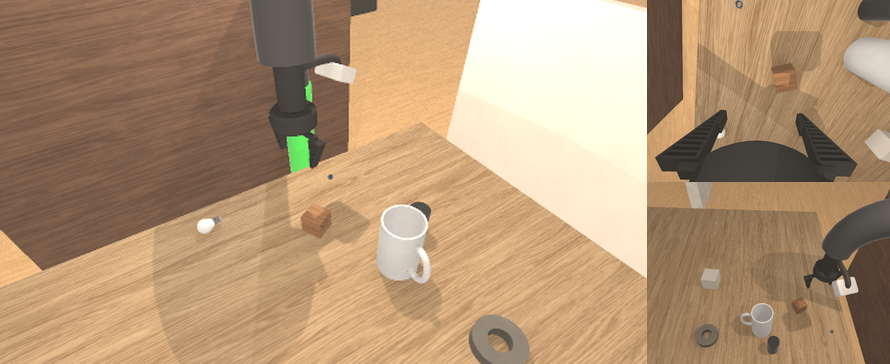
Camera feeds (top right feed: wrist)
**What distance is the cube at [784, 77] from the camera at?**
Looks like 21.9 centimeters.

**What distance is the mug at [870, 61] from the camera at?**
Looks like 18.7 centimeters.

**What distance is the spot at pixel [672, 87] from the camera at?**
Looks like 82.1 centimeters.

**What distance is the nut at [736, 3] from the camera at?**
Looks like 19.4 centimeters.

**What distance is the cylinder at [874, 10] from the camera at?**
Looks like 18.0 centimeters.

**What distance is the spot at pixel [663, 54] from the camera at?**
Looks like 66.8 centimeters.

